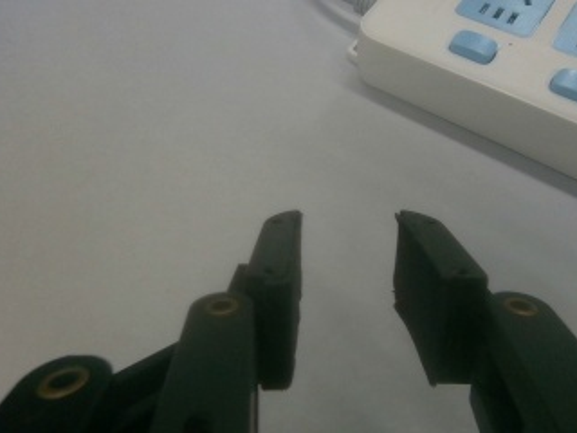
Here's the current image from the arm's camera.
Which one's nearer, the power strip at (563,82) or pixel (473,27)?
The power strip at (563,82) is closest.
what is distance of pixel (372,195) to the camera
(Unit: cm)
Approximately 16.4 cm.
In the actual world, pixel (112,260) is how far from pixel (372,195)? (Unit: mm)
roughly 110 mm
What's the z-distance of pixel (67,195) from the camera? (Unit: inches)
Pixel (67,195) sits about 7.2 in away.
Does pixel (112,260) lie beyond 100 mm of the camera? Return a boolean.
true
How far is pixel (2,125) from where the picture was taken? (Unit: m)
The depth is 0.206 m.
